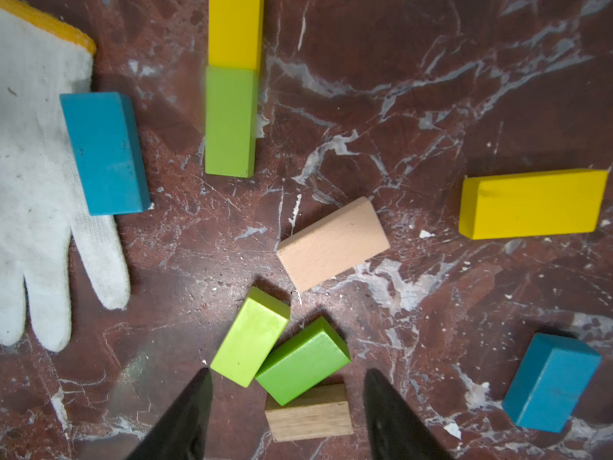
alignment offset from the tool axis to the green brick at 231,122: 1in left, 3in up.
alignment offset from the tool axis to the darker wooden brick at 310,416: 1in right, 4in down.
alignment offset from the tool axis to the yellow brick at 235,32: 1in left, 4in up.
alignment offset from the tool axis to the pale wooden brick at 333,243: 1in right, 1in up.
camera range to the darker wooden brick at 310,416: 7in.
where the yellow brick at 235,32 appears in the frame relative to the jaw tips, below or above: Above.
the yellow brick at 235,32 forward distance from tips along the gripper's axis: 3in.
